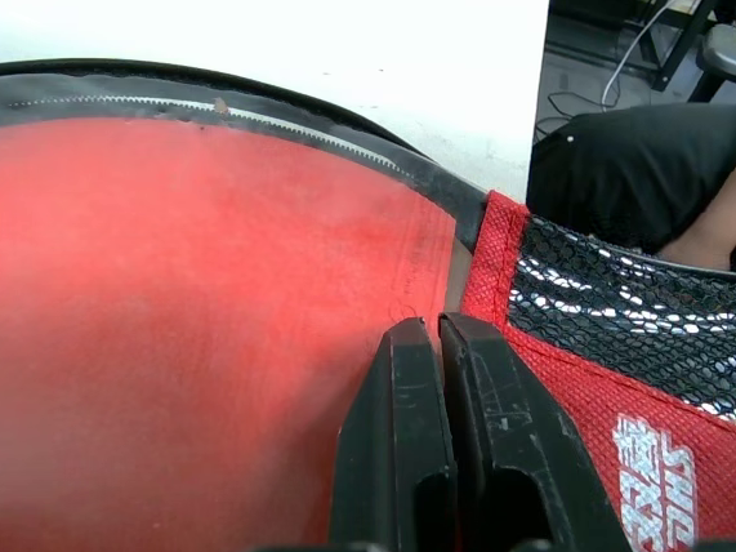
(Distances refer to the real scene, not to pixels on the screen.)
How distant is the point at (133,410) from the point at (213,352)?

around 0.7 inches

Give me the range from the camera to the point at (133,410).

around 3.7 inches

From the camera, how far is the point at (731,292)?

around 5.3 inches

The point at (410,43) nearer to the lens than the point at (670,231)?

yep

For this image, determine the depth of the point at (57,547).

around 3.2 inches

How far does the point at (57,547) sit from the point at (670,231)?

around 29.7 inches

